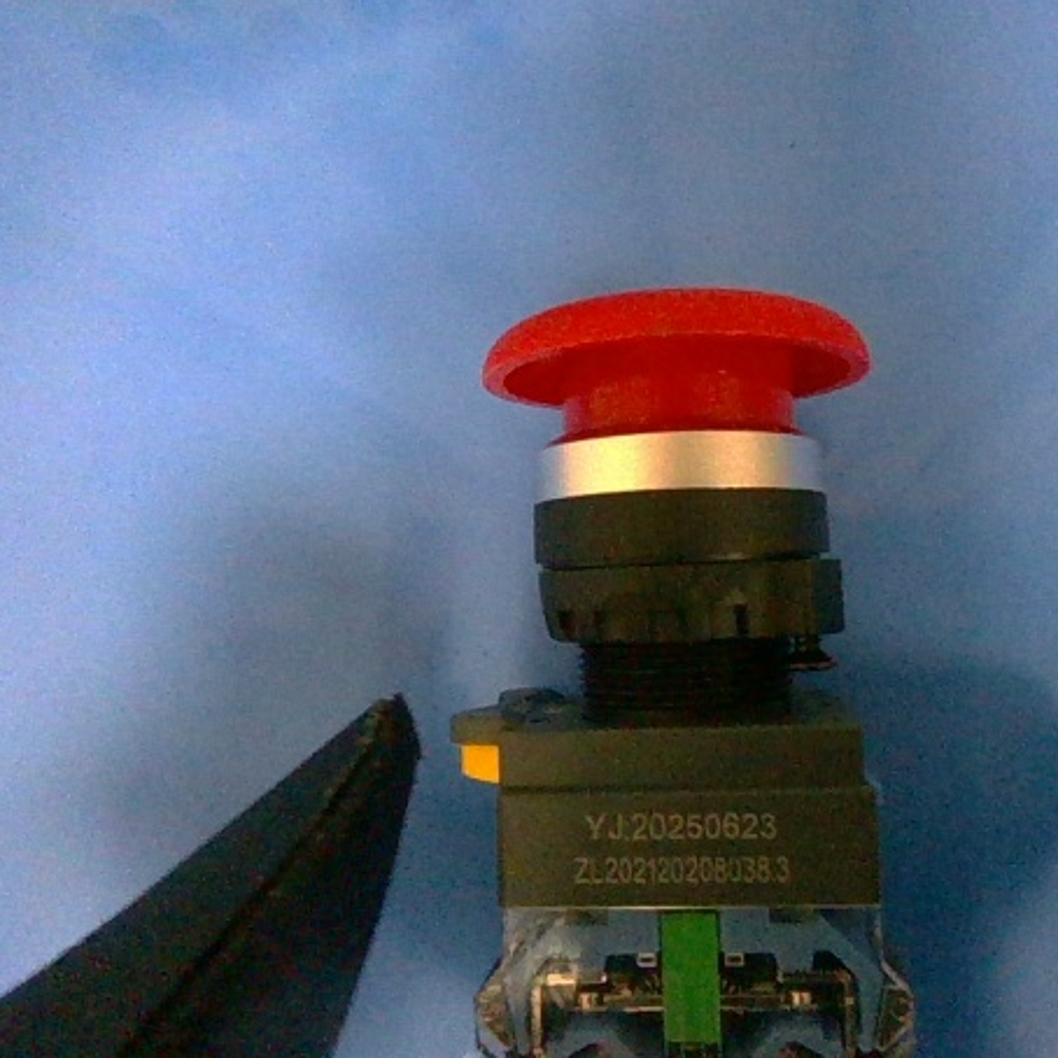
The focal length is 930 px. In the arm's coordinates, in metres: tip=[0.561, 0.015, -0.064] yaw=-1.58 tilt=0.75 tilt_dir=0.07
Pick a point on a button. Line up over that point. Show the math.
Button: pixel (679, 371)
Going straight down, the gripper lands at: (735, 707)
Offset right in the image ≈ -0.005 m
Offset up in the image ≈ 0.027 m
Image right, in the arm's axes = (cos(yaw), sin(yaw)) = (cos(-1.58), sin(-1.58)) = (-0.009, -1.000)
Image up, in the arm's axes = (-sin(yaw), cos(yaw)) = (1.000, -0.009)
Move = offset right · image right + offset up · image up = -0.005 · (-0.009, -1.000) + 0.027 · (1.000, -0.009) = (0.027, 0.005) m
Goal = tip + move = (0.561, 0.015) + (0.027, 0.005) = (0.588, 0.020) m
Distance to move = √(0.027² + 0.005²) = 0.027 m
Lined up before the move (within 0.02 m)? 0.027 ≥ 0.02, so no
